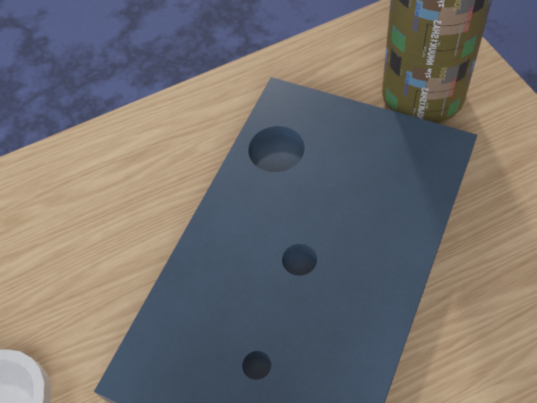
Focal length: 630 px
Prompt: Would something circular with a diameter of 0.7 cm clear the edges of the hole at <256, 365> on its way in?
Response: yes

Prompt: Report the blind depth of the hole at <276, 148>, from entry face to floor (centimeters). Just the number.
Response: 0.9

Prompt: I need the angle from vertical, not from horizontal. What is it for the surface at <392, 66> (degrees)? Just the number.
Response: 0

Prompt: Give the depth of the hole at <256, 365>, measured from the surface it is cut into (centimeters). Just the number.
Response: 0.8

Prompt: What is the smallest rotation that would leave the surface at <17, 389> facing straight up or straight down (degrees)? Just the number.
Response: 0

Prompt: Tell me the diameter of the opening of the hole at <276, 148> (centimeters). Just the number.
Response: 3.4

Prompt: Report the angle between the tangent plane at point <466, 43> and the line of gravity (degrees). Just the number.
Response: 0

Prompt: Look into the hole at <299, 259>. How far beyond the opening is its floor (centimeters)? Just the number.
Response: 1.0

